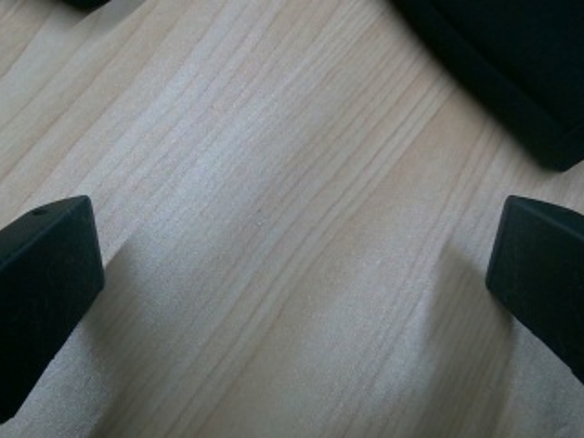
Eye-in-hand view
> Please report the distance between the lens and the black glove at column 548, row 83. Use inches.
4.2 inches
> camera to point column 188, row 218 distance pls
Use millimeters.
100 millimeters
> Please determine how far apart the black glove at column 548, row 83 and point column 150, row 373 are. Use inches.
4.8 inches
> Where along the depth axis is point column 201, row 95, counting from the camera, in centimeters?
11.5 centimeters
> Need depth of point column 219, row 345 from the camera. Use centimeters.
8.8 centimeters
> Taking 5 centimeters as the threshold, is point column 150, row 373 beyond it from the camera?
yes
